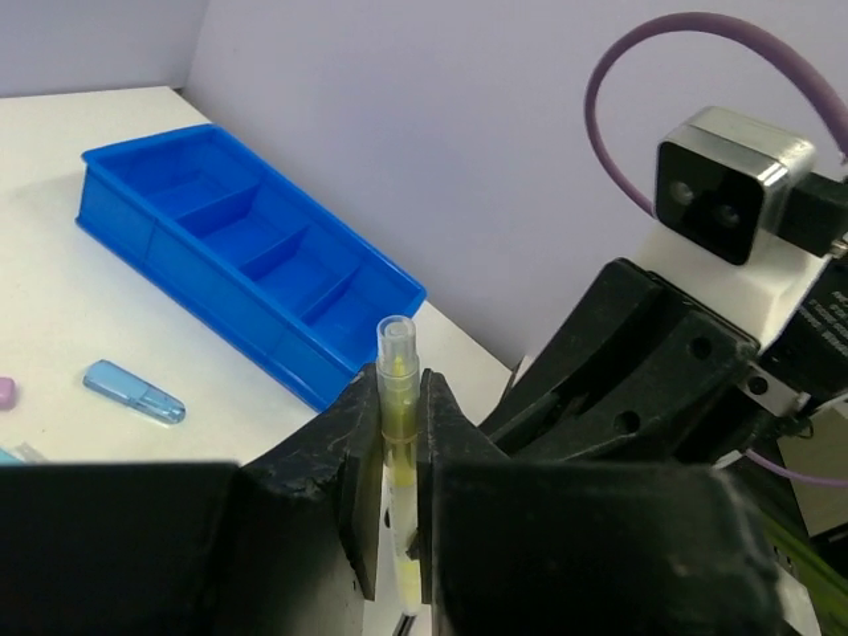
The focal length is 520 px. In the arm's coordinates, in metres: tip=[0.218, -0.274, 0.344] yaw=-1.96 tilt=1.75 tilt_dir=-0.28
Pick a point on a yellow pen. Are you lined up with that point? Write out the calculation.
Yellow pen: pixel (399, 374)
Going straight down, the gripper lands: below the picture
Error right in the picture ≈ -0.010 m
Error up in the picture ≈ -0.020 m (measured parallel to the ground, though from here the point appears above the landing spot)
Picture right, in the arm's axes = (cos(yaw), sin(yaw)) = (cos(-1.96), sin(-1.96)) = (-0.379, -0.925)
Picture up, in the arm's axes = (-sin(yaw), cos(yaw)) = (0.925, -0.379)
Move = error right × picture right + error up × picture up = -0.010 × (-0.379, -0.925) + (-0.020) × (0.925, -0.379) = (-0.015, 0.017) m
Target = tip + move = (0.218, -0.274) + (-0.015, 0.017) = (0.203, -0.257) m
Length of the move = √((-0.015)² + 0.017²) = 0.023 m
Lined up (within 0.02 m)? 0.023 ≥ 0.02, so no
